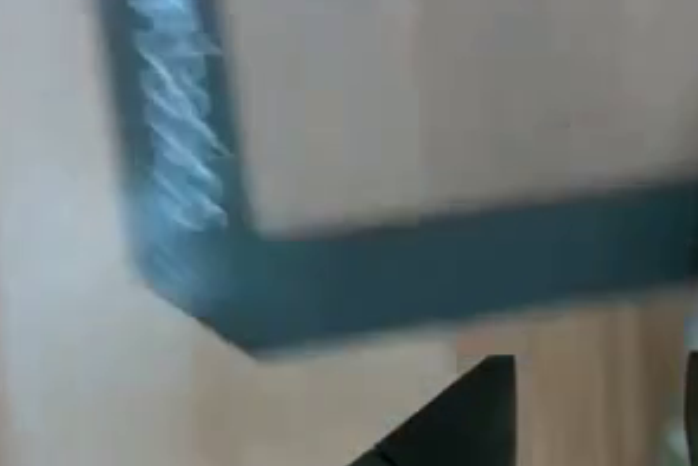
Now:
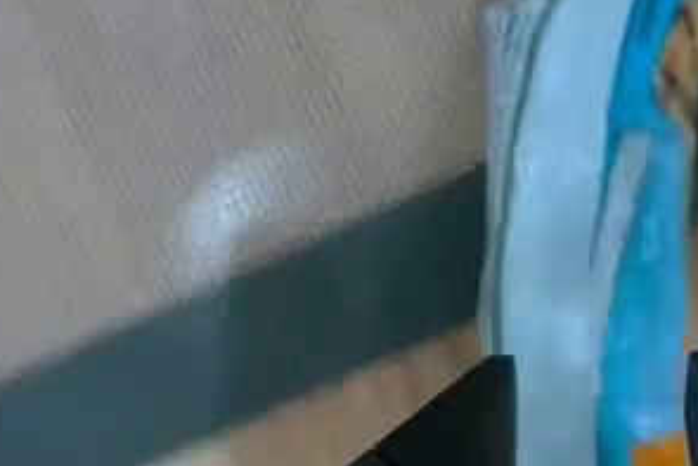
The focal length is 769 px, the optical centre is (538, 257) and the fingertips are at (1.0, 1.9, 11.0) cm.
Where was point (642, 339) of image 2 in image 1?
out of view
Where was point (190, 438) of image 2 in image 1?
[430, 320]
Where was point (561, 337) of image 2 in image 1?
out of view
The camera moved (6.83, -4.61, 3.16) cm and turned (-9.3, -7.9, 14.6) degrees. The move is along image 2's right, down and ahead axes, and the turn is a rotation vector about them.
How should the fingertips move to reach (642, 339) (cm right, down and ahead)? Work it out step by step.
Same point in image 1: out of view, so can't triangulate
Estimated depth: about 12.1 cm
Right of the camera = (x - centre x) * depth / focal length = (642 - 538) * 12.1 / 769 = 1.6 cm
Down from the camera = (y - centre y) * depth / focal length = (339 - 257) * 12.1 / 769 = 1.3 cm
From the fingertips = (right, down, depth) - fingertips = (1.6, 1.3, 12.1) - (1.0, 1.9, 11.0) = (0.6, -0.6, 1.1) cm
Between the fingers? maybe
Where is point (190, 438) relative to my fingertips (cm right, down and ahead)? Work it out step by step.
Same point in image 1: (430, 320)
Lens distortion: small
Corrected for the turn = (430, 320) rotated by (9.3, 7.9, -14.6) degrees = (539, 208)
Shift in x = 539 - 190 = 349 px
Pixels from centre = 539 - 538 = 1 px
Depth = (focal length * move right - pixels from centre * move ahead) / shift = (769 * 6.83 - 1 * 3.16) / 349 = (5252.27 - 3.16) / 349 = 5249.11 / 349 = 15.0 cm
Right of the camera = (x - centre x) * depth / focal length = (190 - 538) * 15.0 / 769 = -6.8 cm
Down from the camera = (y - centre y) * depth / focal length = (438 - 257) * 15.0 / 769 = 3.5 cm
From the fingertips = (right, down, depth) - fingertips = (-6.8, 3.5, 15.0) - (1.0, 1.9, 11.0) = (-7.8, 1.6, 4.0) cm
Between the fingers? no
